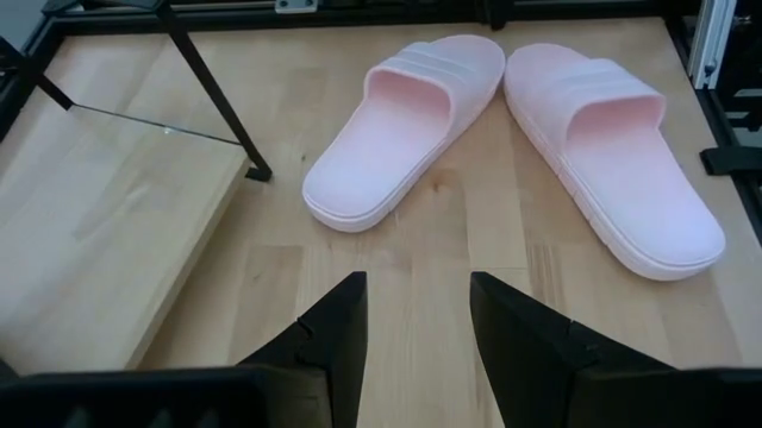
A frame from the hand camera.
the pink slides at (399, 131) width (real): 95 millimeters
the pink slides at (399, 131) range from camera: 352 millimeters
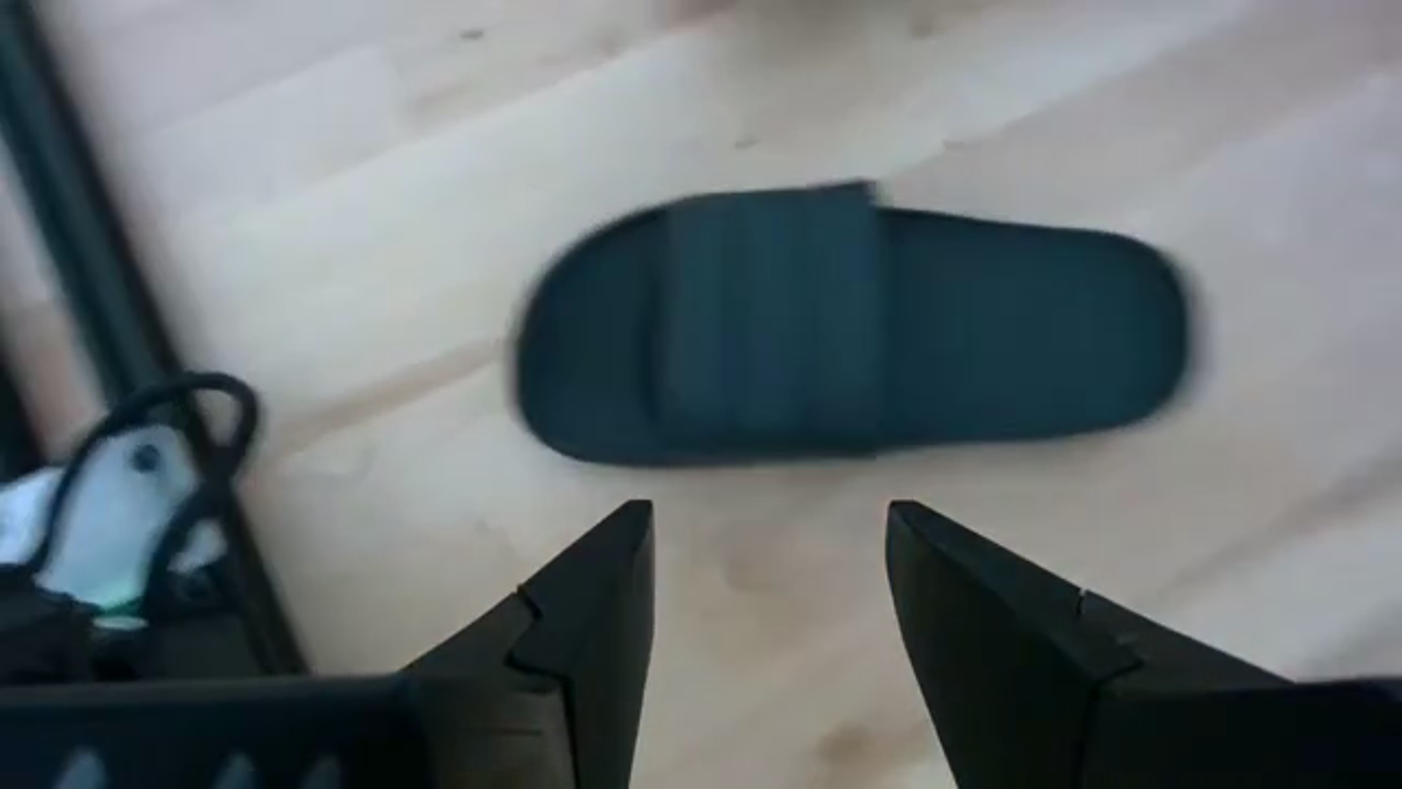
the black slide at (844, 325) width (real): 84 millimeters
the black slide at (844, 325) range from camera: 209 millimeters
